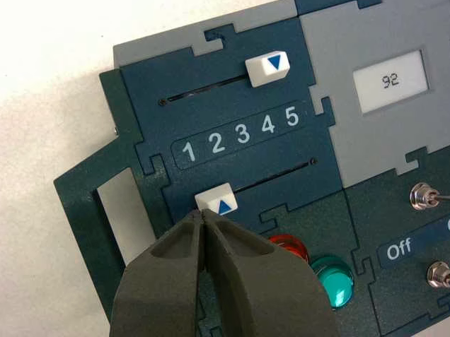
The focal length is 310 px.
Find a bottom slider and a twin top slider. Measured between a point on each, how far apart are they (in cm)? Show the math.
Bottom slider: at (216, 201), depth ≈ 15.5 cm
Twin top slider: at (267, 68), depth ≈ 14.7 cm
Difference across the image ≈ 6.9 cm
Depth difference = 15.5 - 14.7 = 0.8 cm
Distance = √(difference across the image² + depth difference²) = √(6.9² + 0.8²) = 6.9 cm
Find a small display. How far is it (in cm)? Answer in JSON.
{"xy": [391, 81], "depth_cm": 18.1}
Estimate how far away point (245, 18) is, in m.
0.159
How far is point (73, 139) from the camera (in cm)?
22.8
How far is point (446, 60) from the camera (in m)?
0.187
